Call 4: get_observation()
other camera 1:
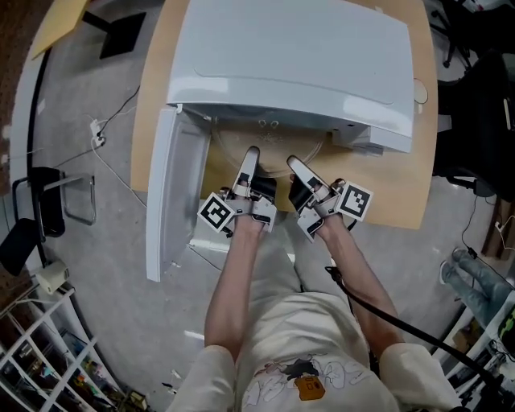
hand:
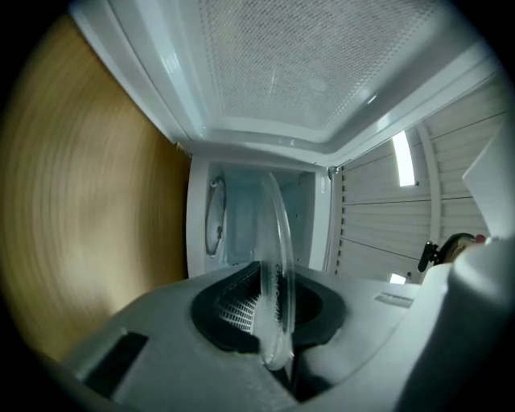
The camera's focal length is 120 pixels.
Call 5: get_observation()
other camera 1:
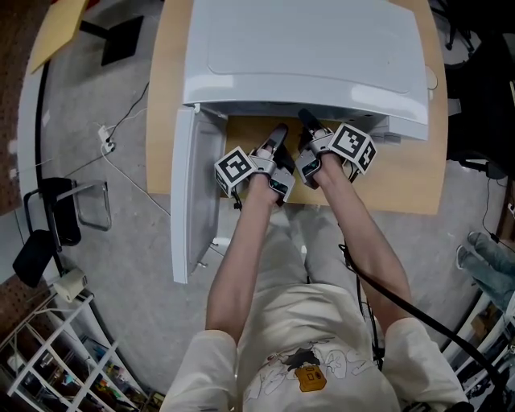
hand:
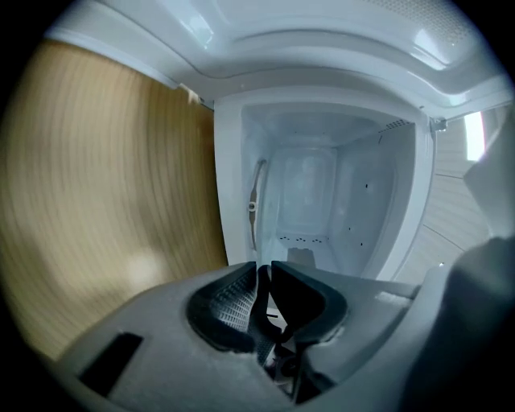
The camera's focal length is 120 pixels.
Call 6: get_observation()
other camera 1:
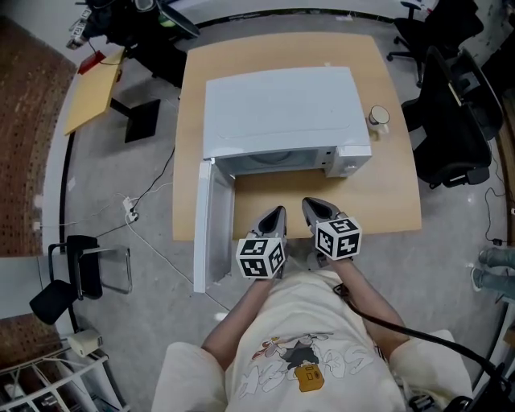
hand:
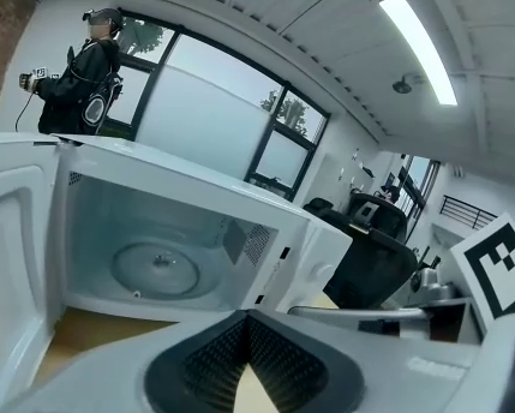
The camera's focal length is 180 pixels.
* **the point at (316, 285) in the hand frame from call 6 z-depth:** 302 millimeters
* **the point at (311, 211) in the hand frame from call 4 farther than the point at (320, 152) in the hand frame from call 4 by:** 58 millimeters
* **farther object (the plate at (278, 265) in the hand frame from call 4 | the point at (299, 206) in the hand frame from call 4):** the point at (299, 206) in the hand frame from call 4
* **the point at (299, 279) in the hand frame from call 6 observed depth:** 280 millimeters
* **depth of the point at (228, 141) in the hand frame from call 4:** 125 millimeters
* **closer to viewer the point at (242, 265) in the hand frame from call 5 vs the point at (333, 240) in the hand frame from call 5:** the point at (242, 265) in the hand frame from call 5
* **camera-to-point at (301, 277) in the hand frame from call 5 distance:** 74 millimeters
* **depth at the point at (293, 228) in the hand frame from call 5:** 375 millimeters
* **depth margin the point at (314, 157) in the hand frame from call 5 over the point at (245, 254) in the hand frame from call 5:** 165 millimeters
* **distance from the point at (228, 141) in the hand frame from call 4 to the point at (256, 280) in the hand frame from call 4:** 145 millimeters
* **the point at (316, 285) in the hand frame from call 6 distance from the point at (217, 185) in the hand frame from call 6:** 244 millimeters
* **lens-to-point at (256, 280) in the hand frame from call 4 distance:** 98 millimeters
